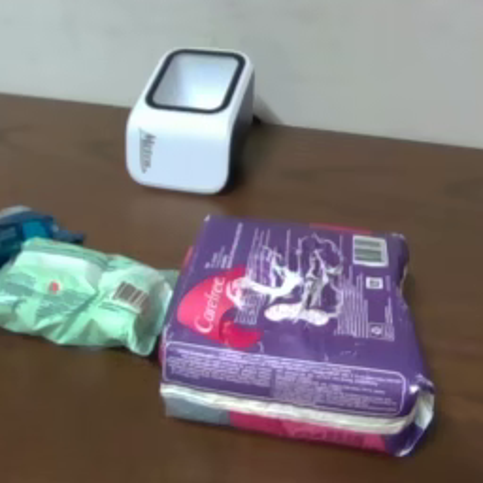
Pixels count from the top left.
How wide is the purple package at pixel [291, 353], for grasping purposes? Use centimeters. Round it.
11

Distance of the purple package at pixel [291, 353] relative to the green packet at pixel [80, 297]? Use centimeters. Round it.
13

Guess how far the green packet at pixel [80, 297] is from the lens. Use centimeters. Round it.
34

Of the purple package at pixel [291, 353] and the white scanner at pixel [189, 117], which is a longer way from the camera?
white scanner

